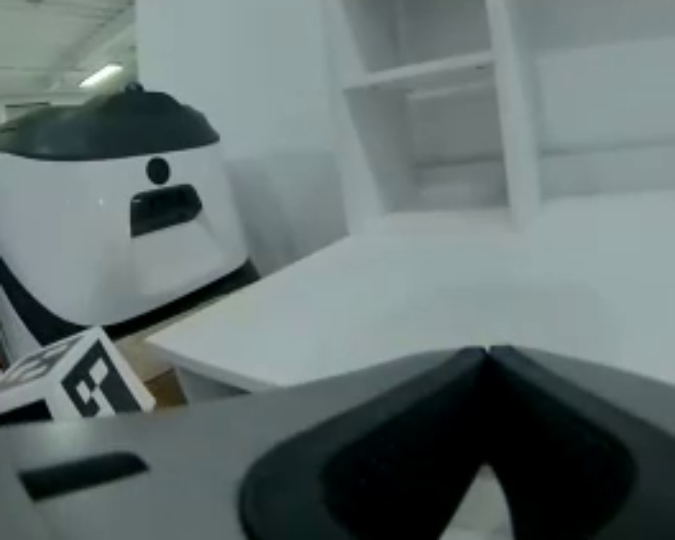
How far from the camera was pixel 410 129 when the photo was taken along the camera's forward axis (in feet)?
2.48

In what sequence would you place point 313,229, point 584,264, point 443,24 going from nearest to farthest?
point 584,264, point 443,24, point 313,229

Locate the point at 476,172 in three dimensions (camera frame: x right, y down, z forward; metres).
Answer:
(0.270, -0.188, 0.717)

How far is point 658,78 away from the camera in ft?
1.47

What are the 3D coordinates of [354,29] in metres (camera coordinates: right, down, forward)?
(0.006, -0.398, 0.583)

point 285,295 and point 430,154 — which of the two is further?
point 430,154

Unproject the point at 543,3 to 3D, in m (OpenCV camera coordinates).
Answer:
(0.350, -0.481, 0.521)

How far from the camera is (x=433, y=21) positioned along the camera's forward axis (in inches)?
25.81

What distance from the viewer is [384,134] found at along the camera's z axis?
0.68 m

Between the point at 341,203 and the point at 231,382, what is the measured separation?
2.294ft

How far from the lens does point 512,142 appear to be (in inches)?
17.75

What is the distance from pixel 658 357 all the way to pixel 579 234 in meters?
0.28

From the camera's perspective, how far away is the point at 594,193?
0.59 metres

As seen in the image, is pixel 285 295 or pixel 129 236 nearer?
pixel 285 295

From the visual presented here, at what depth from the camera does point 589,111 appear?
1.798ft

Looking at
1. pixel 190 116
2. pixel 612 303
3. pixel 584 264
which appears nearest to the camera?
pixel 612 303

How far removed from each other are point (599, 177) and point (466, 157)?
26.9cm

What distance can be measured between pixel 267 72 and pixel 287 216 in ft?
1.27

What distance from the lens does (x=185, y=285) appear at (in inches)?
33.43

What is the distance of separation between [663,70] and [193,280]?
3.319 feet

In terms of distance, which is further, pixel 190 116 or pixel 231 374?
pixel 190 116

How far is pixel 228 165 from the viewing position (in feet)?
3.89

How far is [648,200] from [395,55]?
22.10 inches
